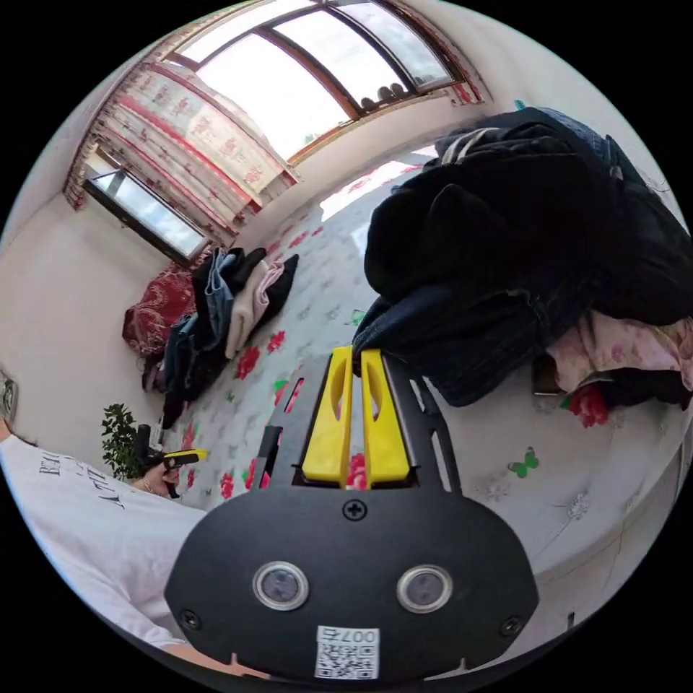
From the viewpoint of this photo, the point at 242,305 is 0.563 m away.
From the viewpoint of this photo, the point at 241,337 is 0.663 m away.
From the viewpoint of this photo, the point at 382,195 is 0.725 m away.
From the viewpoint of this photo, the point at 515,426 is 0.192 m away.
